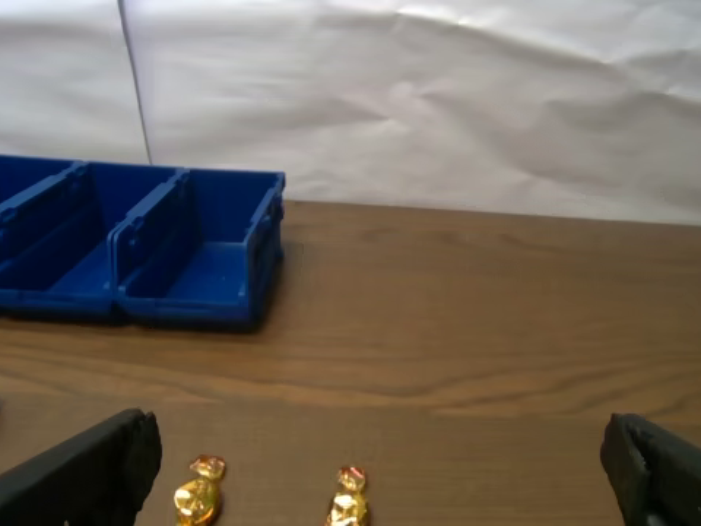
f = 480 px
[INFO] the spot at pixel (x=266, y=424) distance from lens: 305 mm.
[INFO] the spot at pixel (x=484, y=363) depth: 359 mm.
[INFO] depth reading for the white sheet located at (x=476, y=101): 541 mm.
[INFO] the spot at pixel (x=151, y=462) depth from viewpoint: 98 mm.
